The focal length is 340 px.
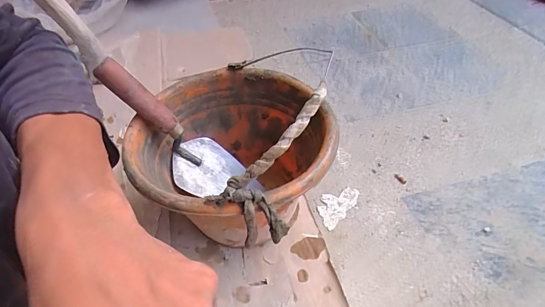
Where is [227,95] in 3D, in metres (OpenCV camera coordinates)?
(-0.067, -0.086, 0.503)

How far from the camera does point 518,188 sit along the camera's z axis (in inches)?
30.23

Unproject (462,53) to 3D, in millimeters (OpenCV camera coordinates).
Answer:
(680, -359, 1221)

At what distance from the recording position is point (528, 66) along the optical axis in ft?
3.705

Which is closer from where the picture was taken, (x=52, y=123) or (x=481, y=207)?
(x=52, y=123)

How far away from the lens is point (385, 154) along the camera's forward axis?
0.834 m

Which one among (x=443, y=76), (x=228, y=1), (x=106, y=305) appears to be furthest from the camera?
(x=228, y=1)

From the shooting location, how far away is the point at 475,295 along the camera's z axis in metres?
0.593

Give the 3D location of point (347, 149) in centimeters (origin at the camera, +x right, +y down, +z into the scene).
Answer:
(18.9, -0.9, 85.3)

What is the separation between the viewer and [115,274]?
151 mm

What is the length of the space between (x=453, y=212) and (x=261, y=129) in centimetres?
47.2

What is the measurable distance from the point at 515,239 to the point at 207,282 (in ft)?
2.379

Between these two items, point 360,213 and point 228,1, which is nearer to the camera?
point 360,213

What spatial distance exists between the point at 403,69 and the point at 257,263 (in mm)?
892

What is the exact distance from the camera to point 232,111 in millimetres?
519

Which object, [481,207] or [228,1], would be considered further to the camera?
[228,1]

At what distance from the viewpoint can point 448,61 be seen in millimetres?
1181

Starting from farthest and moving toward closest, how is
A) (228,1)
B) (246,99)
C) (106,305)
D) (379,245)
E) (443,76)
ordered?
(228,1), (443,76), (379,245), (246,99), (106,305)

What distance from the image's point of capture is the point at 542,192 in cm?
75.9

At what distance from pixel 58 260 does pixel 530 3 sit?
201.4cm

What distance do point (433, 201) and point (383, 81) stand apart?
459 mm

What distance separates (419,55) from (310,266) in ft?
3.314

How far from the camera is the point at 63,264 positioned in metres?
0.148
